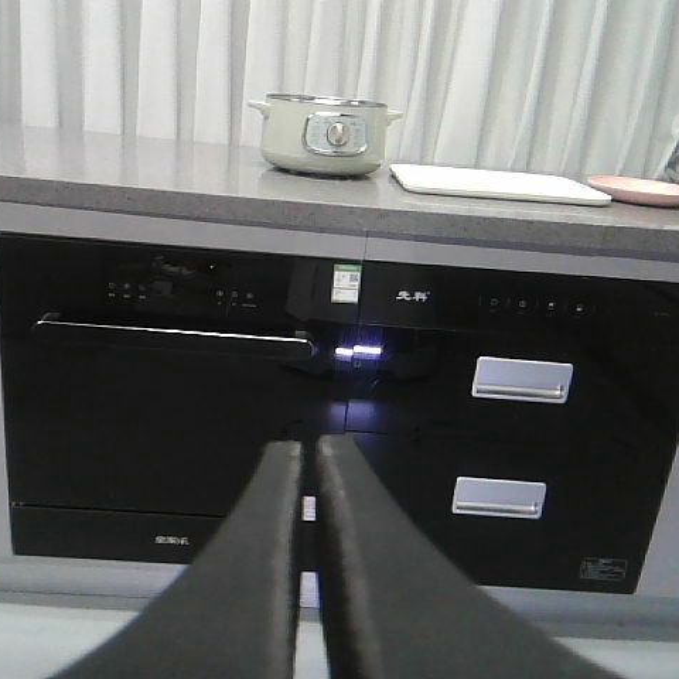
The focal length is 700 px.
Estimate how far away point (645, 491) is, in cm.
129.1
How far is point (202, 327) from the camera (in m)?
1.175
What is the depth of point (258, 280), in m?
1.148
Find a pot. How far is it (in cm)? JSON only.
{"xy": [314, 135], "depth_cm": 126.8}
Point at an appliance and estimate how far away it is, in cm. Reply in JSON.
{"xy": [512, 402], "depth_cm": 122.8}
